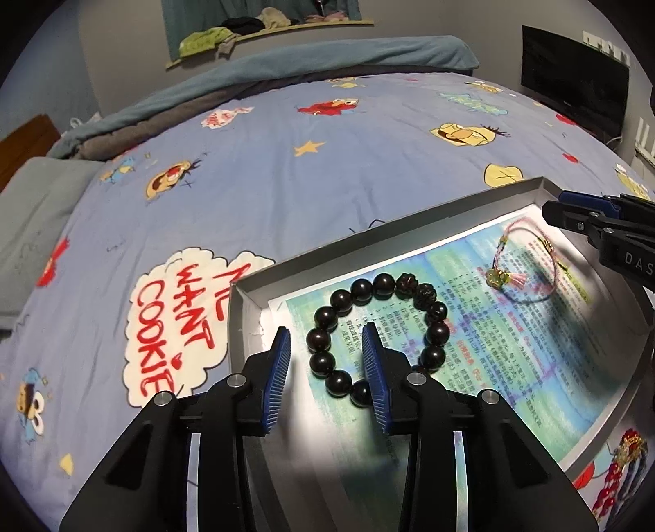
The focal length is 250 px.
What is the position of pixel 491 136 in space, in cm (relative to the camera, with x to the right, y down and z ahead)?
(26.6, -21.8, 30.3)

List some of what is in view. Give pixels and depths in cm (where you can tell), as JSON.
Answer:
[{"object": "TV", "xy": [573, 98]}, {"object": "black bead bracelet", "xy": [437, 310]}, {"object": "pink cord bracelet", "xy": [528, 262]}, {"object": "grey tray", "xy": [409, 223], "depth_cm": 16.2}]

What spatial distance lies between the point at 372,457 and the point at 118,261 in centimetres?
33.1

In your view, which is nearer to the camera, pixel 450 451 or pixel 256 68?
pixel 450 451

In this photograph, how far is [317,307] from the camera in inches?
6.44

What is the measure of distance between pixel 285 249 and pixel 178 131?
0.625 metres

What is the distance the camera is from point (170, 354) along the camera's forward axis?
153 mm

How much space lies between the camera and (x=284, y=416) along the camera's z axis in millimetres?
125

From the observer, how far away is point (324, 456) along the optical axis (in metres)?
0.108

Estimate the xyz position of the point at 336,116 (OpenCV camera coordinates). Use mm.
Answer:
(18, -280, 401)

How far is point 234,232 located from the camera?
23.1 centimetres

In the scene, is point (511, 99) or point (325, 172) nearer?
point (325, 172)

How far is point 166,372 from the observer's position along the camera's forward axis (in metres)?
0.145

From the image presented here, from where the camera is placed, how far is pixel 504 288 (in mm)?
148

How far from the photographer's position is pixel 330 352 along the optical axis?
145 millimetres

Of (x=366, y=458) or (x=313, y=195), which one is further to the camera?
(x=313, y=195)

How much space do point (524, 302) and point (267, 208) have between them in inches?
9.66

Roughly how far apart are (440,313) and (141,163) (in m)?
0.665
